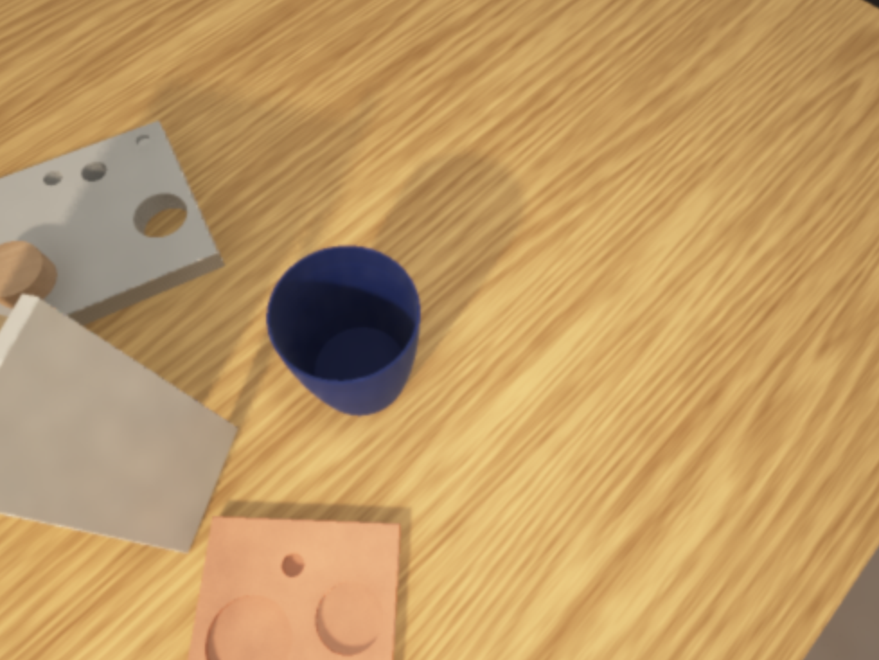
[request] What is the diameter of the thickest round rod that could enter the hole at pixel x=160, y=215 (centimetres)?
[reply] 3.4 cm
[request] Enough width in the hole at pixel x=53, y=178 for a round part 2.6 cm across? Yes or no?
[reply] no
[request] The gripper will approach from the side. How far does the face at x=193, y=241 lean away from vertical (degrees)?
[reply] 90 deg
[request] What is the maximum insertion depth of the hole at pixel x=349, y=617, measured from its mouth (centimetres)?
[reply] 0.4 cm
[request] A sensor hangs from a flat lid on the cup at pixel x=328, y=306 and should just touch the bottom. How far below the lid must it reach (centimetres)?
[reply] 7.6 cm
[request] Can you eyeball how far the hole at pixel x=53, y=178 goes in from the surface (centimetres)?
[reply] 0.6 cm
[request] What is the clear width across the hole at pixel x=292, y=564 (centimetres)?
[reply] 1.2 cm
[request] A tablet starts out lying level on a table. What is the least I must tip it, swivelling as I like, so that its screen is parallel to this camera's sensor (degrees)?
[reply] 24 deg
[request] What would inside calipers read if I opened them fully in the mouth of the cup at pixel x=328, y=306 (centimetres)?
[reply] 6.9 cm
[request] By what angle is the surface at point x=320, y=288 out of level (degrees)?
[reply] 85 deg
